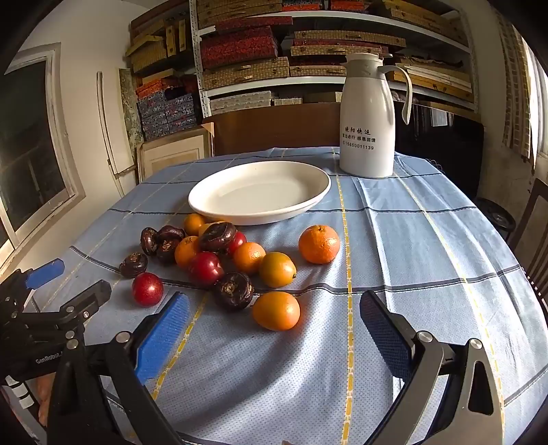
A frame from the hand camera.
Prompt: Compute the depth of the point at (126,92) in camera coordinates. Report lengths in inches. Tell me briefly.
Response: Seen from the camera, the point at (126,92) lies at a depth of 40.1 inches.

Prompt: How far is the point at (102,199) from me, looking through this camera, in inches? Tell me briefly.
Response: In camera coordinates, the point at (102,199) has a depth of 41.4 inches.

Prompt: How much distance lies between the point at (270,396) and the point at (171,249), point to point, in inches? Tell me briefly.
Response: A string stretched from the point at (270,396) to the point at (171,249) would measure 8.6 inches.

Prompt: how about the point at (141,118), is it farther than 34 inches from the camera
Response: yes

